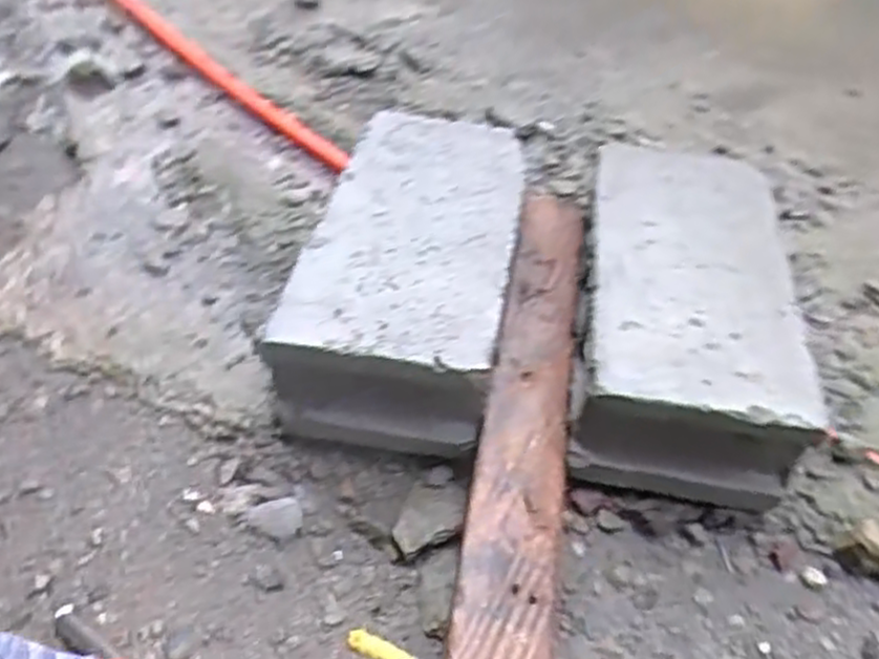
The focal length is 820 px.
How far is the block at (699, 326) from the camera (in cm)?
84.4
